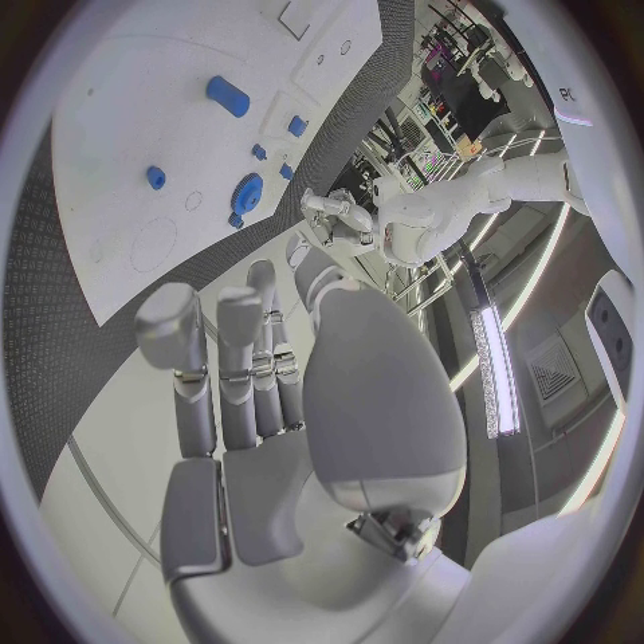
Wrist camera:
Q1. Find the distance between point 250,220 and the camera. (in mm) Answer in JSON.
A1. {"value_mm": 347}

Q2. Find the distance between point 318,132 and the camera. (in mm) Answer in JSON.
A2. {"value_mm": 298}

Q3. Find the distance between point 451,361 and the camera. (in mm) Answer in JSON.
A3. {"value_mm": 2147}

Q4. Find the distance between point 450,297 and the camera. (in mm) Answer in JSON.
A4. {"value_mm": 2545}

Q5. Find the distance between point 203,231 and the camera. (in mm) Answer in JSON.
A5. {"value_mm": 231}

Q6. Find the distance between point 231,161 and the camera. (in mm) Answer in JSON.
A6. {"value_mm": 183}

